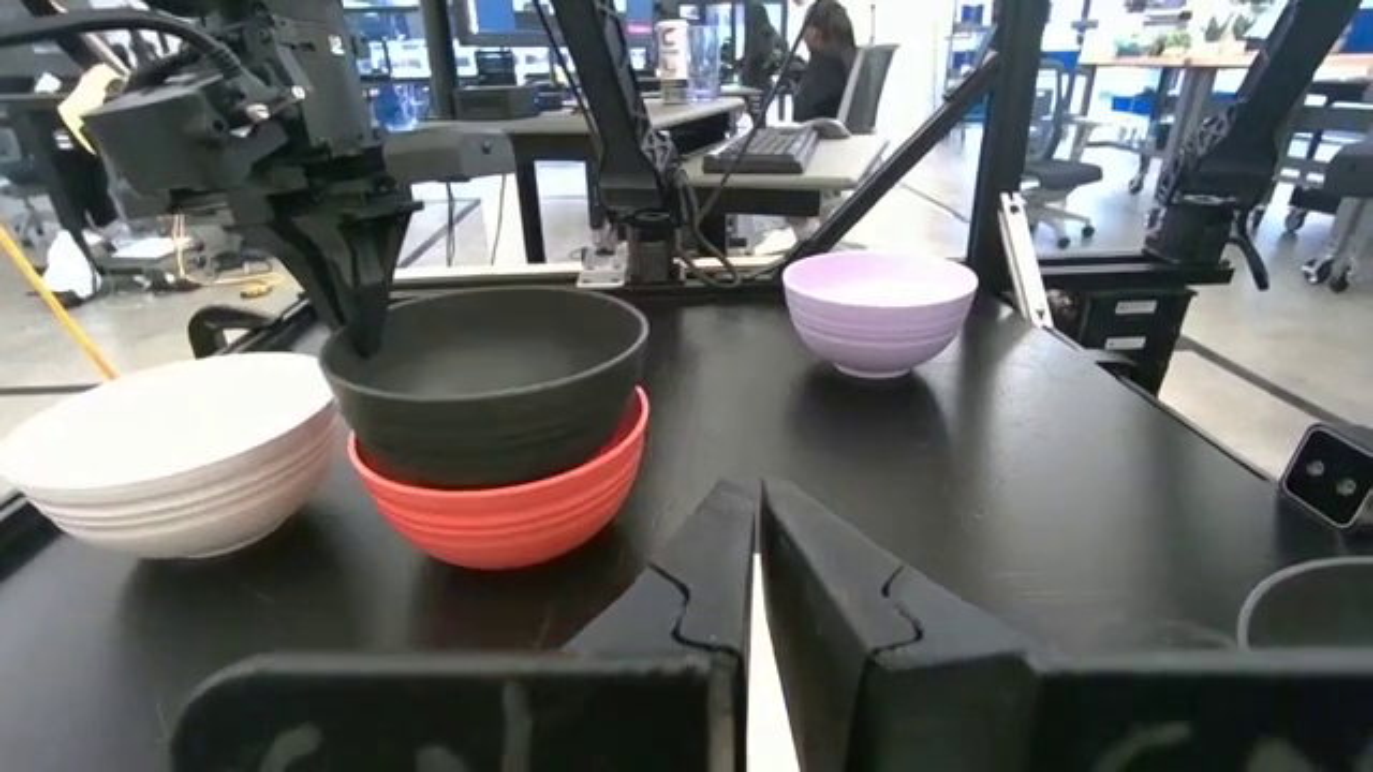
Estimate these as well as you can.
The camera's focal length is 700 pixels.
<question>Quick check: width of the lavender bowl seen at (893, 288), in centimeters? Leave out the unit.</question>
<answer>13.0</answer>
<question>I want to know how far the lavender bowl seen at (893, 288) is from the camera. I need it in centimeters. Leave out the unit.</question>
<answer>60.9</answer>
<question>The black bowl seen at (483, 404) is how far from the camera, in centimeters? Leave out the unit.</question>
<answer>27.8</answer>
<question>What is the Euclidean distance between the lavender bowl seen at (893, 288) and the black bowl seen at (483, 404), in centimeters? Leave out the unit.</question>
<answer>43.2</answer>
